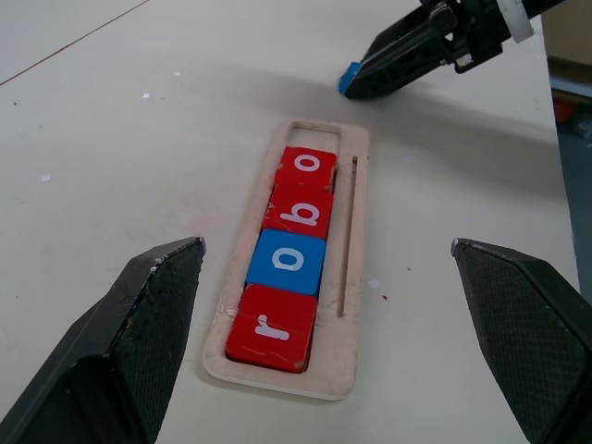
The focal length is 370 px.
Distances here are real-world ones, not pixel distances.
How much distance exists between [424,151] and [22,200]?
0.732 feet

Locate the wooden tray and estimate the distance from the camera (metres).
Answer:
(350, 305), 0.152 metres

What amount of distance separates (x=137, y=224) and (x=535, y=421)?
16.8cm

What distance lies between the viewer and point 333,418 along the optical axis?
0.418 ft

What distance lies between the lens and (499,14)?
203 millimetres

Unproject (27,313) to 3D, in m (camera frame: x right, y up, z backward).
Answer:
(-0.108, -0.036, -0.145)

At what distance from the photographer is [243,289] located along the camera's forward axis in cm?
15.7

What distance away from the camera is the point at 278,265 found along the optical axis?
0.16 m

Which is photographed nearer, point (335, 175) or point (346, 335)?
point (346, 335)

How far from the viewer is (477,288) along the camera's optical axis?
0.09 metres

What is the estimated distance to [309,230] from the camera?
6.89 inches

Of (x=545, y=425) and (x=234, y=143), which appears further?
(x=234, y=143)

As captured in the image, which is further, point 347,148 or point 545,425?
point 347,148

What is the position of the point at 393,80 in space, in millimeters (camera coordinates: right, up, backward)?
(66, 98, -247)

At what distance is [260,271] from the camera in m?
0.16

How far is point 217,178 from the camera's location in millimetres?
202

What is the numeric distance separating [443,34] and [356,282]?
15.9 centimetres

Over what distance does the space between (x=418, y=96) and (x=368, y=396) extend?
214 mm
